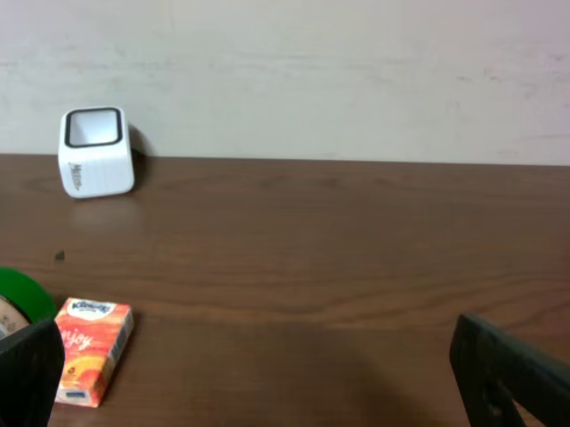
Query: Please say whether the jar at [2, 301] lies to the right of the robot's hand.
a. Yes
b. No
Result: b
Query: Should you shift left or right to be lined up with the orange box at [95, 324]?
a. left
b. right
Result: a
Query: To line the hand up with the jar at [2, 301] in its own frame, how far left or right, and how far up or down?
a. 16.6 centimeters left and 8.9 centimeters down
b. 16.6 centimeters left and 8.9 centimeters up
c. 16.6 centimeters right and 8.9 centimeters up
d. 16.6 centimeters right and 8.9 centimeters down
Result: a
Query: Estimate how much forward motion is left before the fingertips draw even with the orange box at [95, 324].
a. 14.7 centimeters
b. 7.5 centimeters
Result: a
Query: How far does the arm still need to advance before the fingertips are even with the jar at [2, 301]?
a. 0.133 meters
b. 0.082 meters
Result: a
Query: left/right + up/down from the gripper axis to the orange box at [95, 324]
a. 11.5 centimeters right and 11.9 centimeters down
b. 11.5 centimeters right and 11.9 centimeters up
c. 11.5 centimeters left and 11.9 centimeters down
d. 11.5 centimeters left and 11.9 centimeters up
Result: c
